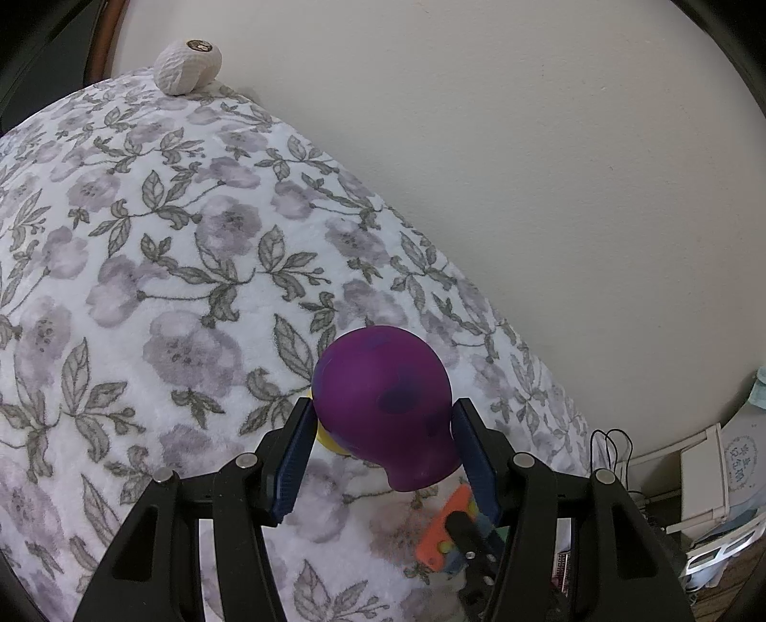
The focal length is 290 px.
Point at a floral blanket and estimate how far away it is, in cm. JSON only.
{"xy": [187, 251], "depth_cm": 19.7}
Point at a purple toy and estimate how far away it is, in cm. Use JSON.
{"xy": [381, 392], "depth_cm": 10.0}
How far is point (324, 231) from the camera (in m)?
0.285
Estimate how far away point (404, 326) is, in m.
0.284
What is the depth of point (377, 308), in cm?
27.6
